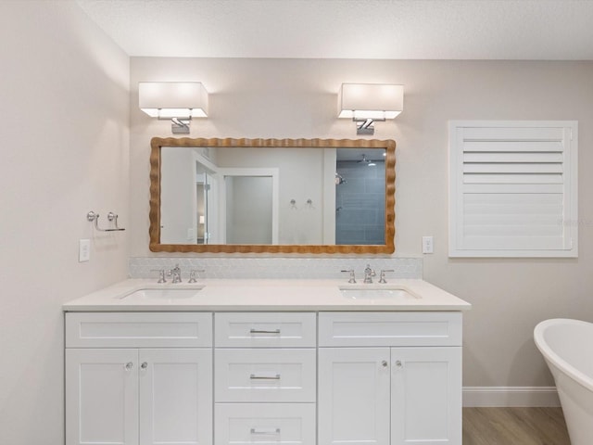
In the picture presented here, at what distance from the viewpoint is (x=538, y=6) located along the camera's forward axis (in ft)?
6.20

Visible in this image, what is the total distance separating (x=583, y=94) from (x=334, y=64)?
1702 mm

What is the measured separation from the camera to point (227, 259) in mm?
2482

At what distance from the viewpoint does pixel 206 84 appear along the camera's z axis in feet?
8.15

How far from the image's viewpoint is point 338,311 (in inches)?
71.6

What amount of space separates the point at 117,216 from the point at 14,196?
2.71ft

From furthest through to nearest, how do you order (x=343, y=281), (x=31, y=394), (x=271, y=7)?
(x=343, y=281) > (x=271, y=7) > (x=31, y=394)

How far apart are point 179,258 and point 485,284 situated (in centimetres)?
209

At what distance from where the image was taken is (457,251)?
2477mm

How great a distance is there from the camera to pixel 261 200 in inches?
96.6

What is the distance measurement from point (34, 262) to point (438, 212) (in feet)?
7.54

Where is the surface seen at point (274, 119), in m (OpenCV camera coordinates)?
(-0.15, -0.70, 2.48)

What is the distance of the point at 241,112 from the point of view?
2.48 metres

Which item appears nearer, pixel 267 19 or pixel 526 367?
pixel 267 19

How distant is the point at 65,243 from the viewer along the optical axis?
1792 mm

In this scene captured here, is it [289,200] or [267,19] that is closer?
[267,19]

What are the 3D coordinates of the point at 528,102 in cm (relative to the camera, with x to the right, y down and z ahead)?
(157, -81, 249)

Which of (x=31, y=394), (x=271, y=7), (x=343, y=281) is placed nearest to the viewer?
(x=31, y=394)

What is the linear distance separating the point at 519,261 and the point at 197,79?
2.51m

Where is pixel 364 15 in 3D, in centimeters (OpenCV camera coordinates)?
(36, -110, 195)

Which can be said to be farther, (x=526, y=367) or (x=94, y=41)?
(x=526, y=367)

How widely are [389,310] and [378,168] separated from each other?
3.44 ft

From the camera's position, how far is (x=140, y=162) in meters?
2.48
